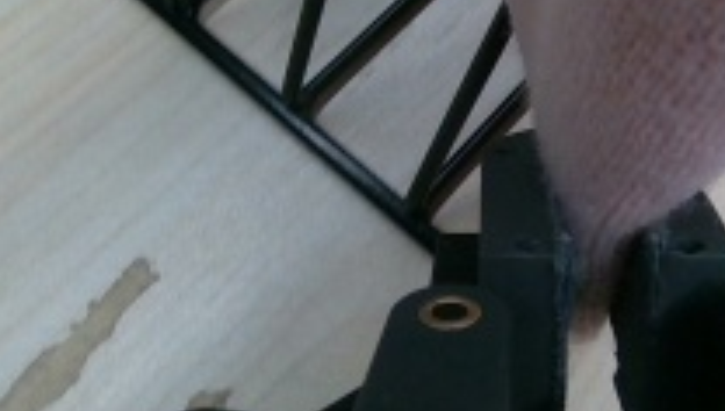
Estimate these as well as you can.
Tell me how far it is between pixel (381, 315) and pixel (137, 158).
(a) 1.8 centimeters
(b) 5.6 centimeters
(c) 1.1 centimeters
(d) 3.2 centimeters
(b)
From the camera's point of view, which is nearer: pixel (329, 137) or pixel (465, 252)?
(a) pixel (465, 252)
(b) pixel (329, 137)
(a)
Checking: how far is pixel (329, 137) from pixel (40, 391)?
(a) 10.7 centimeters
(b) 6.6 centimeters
(b)
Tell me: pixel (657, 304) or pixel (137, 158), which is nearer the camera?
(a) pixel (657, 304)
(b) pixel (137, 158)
(a)
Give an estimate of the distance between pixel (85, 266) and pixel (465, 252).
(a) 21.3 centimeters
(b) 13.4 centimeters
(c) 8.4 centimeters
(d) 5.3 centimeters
(c)
